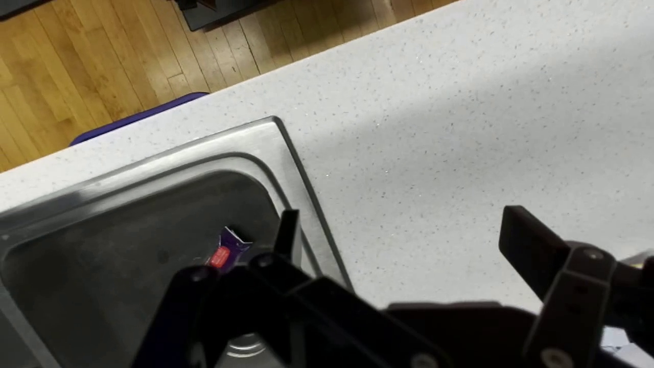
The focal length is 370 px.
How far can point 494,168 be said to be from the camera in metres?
0.415

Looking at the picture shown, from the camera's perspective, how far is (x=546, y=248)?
0.125 metres

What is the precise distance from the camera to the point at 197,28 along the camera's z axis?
1.117 metres

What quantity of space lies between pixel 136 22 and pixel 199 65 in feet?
0.737

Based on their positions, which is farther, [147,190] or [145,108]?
[145,108]

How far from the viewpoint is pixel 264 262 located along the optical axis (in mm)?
113

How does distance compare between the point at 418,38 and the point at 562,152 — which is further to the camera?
the point at 562,152

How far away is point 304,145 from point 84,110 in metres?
1.182

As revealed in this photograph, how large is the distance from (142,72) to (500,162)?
3.887 ft

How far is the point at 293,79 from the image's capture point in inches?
15.23

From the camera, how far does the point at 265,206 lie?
0.562 metres

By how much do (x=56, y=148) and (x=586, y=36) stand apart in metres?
1.518

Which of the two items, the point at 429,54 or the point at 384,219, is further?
the point at 384,219

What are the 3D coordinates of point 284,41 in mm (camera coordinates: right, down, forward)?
(-145, -441, 1190)

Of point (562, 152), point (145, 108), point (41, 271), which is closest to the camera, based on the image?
point (562, 152)

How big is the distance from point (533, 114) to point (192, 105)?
362 millimetres

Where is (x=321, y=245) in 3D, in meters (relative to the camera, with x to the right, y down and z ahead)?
(-0.011, 0.077, 0.438)

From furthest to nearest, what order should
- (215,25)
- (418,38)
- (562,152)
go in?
(215,25) → (562,152) → (418,38)

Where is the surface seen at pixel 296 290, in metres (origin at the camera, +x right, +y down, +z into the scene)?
(-0.009, 0.028, 0.095)

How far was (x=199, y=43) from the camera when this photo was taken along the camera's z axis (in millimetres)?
1191

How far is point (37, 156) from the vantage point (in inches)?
51.24

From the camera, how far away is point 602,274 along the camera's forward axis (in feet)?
0.334

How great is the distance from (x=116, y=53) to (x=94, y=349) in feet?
3.177
